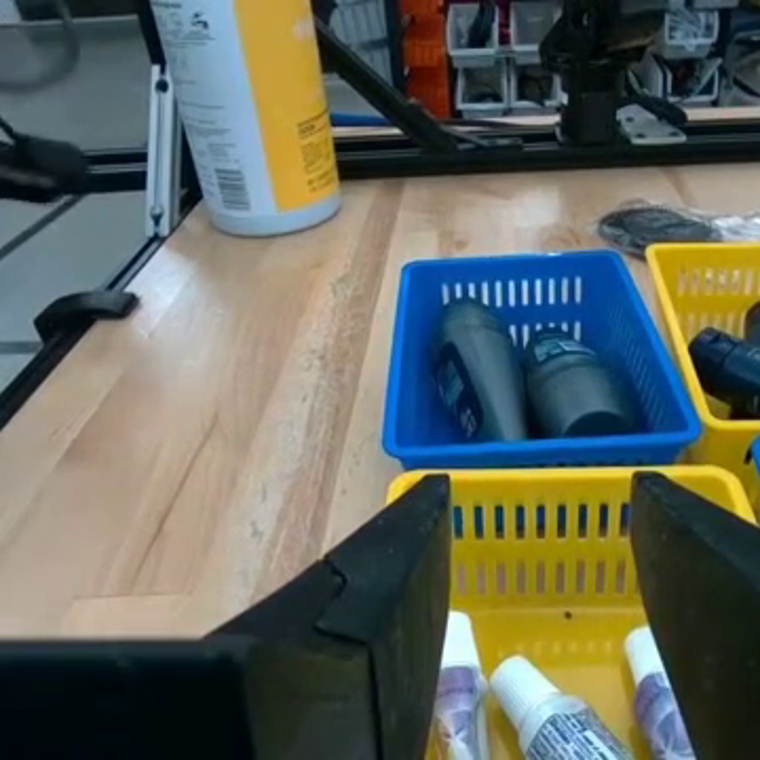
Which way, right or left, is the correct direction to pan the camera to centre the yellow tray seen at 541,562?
right
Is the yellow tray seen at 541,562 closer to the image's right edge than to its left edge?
yes
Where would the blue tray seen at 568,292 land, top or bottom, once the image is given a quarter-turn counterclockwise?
top
